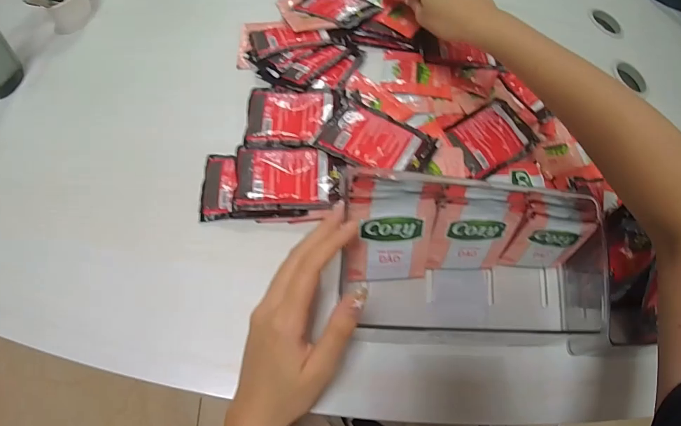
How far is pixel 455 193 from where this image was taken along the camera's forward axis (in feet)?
0.975

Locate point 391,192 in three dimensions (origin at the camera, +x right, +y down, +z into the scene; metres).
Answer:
(0.036, -0.014, 0.300)

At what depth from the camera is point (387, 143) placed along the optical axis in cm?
37.5

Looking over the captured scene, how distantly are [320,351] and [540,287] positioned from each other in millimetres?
214

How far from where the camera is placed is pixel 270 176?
1.178 feet

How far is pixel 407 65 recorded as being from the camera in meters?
0.439

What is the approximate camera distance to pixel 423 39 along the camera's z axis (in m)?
0.449

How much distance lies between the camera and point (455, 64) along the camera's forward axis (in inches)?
17.38

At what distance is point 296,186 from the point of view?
0.358m

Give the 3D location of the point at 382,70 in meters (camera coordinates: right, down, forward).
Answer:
(0.047, -0.152, 0.444)

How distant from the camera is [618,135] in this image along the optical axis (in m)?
0.232

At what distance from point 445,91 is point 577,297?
23.9 centimetres

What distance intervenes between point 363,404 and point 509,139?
0.904 ft

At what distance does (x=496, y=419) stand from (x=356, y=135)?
0.269 m

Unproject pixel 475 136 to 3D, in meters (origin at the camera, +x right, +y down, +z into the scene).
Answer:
(0.129, -0.073, 0.392)

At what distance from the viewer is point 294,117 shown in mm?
389
